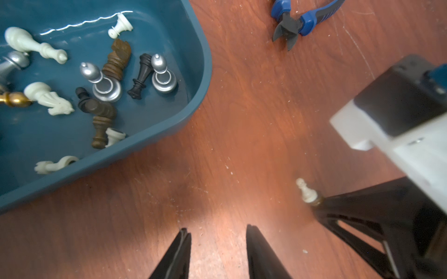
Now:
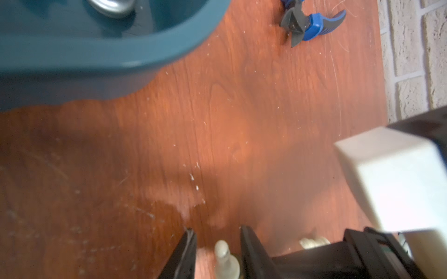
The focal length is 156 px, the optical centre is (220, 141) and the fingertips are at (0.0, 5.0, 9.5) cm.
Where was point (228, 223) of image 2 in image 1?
[259, 193]
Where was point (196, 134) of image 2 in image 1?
[224, 139]
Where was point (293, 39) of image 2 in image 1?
[288, 44]
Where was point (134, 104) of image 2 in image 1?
[186, 132]
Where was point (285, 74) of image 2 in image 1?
[291, 72]
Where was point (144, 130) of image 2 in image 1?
[194, 144]
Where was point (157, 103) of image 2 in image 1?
[197, 127]
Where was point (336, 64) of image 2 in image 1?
[355, 35]
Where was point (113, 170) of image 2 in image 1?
[182, 169]
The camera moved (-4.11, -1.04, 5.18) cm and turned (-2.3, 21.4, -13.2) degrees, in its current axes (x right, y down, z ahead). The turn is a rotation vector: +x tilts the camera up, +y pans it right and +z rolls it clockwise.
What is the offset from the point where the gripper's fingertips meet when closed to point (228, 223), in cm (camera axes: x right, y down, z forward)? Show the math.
Match in image 1: (259, 193)
Lens distortion: small
With the camera's turn undone = (259, 193) rotated by (2.3, -21.4, 13.2) degrees = (188, 186)
Parallax in x = 188 − 228 = -40 px
Pixels from centre = 188 − 220 = -32 px
Depth = (focal length × move right − pixels from centre × move ahead) / parallax = (156 × (-4.11) − (-32) × 5.18) / (-40) = (-641.16 − (-165.76)) / (-40) = -475.4 / (-40) = 11.9 cm
Right of the camera ≈ 0.6 cm
Down from the camera ≈ 5.9 cm
From the fingertips = (right, down, depth) − fingertips = (0.6, 5.9, 11.9) − (0.0, 5.0, 9.5) = (0.6, 0.9, 2.4) cm
Between the fingers? no
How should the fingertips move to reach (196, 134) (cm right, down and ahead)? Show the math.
Match in image 1: (224, 139)
Lens distortion: small
With the camera's turn undone = (224, 139) rotated by (2.3, -21.4, 13.2) degrees = (165, 126)
Parallax in x = 165 − 196 = -31 px
Pixels from centre = 165 − 220 = -55 px
Depth = (focal length × move right − pixels from centre × move ahead) / parallax = (156 × (-4.11) − (-55) × 5.18) / (-31) = (-641.16 − (-284.9)) / (-31) = -356.26 / (-31) = 11.5 cm
Right of the camera = (x − centre x) × depth / focal length = (196 − 220) × 11.5 / 156 = -1.8 cm
Down from the camera = (y − centre y) × depth / focal length = (134 − 141) × 11.5 / 156 = -0.5 cm
From the fingertips = (right, down, depth) − fingertips = (-1.8, -0.5, 11.5) − (0.0, 5.0, 9.5) = (-1.8, -5.5, 2.0) cm
Between the fingers? no
